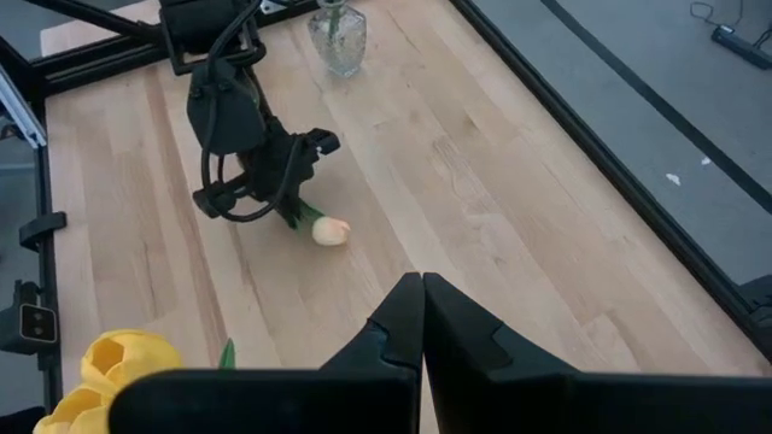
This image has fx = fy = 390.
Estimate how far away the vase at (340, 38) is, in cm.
58.9
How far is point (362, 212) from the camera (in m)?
0.526
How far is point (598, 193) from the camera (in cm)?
52.6
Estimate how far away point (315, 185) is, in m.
0.549
